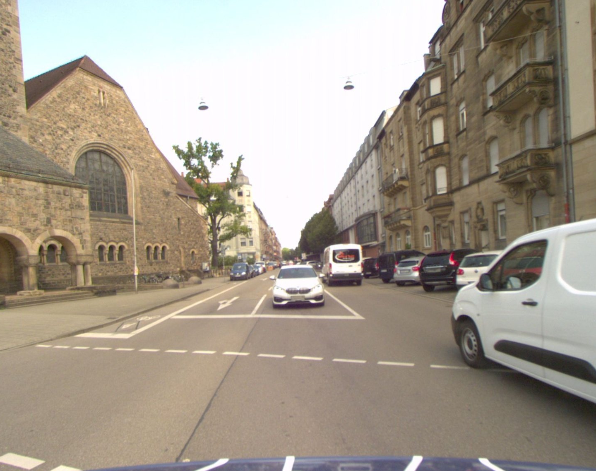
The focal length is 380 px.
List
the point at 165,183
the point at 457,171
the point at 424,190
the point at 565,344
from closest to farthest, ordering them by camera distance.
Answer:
the point at 565,344 → the point at 457,171 → the point at 424,190 → the point at 165,183

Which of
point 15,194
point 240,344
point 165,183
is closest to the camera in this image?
point 240,344

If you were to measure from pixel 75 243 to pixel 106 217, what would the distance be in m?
11.2

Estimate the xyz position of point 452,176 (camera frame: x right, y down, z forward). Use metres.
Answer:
(10.84, -4.06, 27.33)

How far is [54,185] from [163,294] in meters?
8.44

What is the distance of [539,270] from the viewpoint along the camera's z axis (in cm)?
364

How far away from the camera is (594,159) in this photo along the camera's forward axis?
580 inches

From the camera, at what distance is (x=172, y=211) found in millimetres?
39642

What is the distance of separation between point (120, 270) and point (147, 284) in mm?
3553

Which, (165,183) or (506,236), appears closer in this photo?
(506,236)

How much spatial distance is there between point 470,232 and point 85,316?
2333 centimetres

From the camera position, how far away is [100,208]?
32543 millimetres

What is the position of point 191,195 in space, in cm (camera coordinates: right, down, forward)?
(-1372, -488, 4888)

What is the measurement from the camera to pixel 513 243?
20099 millimetres

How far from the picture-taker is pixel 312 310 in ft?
41.7

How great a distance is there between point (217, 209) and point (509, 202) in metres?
50.7

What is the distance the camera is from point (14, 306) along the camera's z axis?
1705cm

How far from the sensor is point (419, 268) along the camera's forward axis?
1536cm

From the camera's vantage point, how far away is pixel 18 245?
761 inches

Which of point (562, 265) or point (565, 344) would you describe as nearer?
point (565, 344)

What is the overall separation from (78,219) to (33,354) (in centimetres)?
1545

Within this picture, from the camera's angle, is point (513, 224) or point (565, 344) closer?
point (565, 344)

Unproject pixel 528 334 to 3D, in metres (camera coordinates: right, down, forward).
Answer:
(2.26, 0.98, 3.67)
